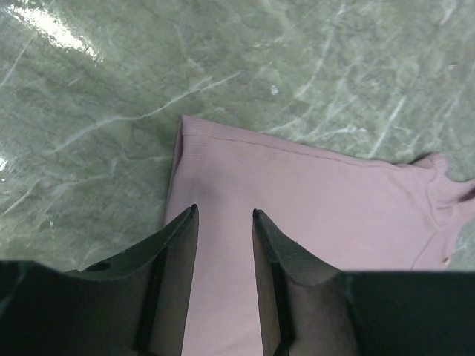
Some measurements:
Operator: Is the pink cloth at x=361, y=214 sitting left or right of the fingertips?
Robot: right
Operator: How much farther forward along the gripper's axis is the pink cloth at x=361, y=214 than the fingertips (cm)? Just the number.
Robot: 10.3
